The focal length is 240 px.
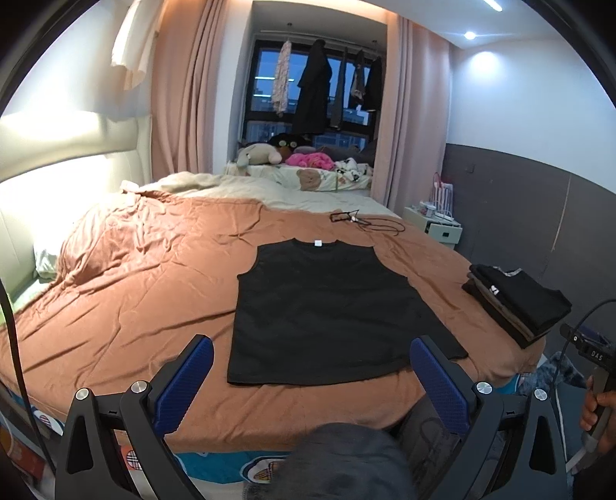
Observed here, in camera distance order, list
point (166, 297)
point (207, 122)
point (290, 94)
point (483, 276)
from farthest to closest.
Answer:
point (290, 94) > point (207, 122) > point (483, 276) > point (166, 297)

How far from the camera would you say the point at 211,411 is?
276 mm

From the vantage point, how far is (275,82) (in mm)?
1564

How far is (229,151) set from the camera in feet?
5.46

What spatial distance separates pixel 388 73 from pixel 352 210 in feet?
4.08

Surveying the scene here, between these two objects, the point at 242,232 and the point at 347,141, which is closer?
the point at 242,232

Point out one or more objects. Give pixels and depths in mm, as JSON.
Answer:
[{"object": "creased rust-brown cloth bedcover", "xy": [134, 276], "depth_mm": 544}]

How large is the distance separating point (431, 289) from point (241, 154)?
1635 mm

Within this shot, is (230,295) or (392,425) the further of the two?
(230,295)

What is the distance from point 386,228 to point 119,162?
5.311ft

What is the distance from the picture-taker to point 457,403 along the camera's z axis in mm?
60

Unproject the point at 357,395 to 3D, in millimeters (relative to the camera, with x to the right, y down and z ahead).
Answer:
(78, 208, 334)

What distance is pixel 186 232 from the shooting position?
0.80m

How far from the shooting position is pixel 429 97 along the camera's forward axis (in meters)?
1.46

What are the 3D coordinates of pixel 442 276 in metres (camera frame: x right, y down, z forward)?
(0.482, 0.040, 0.756)

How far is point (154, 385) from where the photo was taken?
6.5 centimetres

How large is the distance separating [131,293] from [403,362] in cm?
64.1

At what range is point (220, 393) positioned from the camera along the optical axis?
1.011 ft
